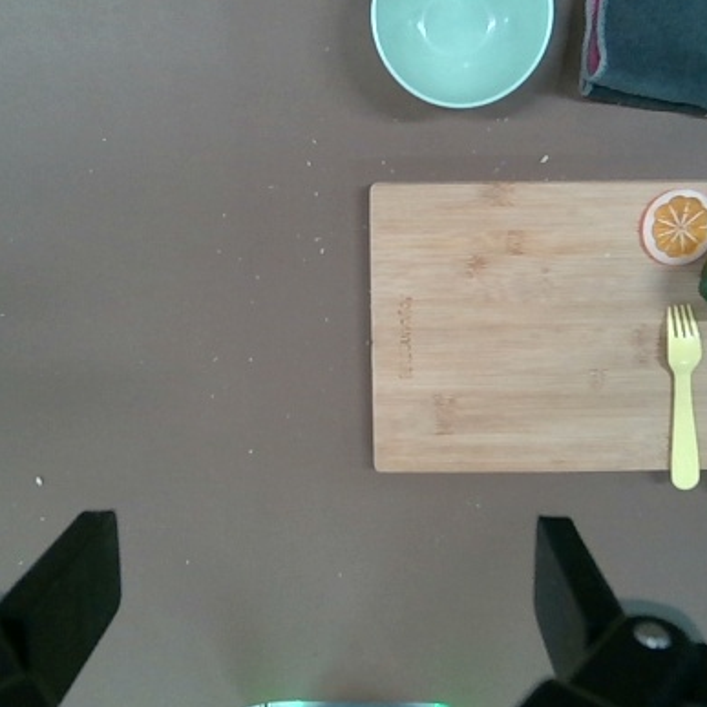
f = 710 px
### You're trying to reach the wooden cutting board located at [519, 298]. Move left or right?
Right.

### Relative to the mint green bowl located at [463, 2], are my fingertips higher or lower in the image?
Lower.

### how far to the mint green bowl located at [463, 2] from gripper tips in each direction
Right: 7.2 centimetres, up: 21.2 centimetres and forward: 36.2 centimetres.

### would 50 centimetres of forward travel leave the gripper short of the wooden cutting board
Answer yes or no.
No.

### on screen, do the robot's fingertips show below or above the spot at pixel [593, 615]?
Above.

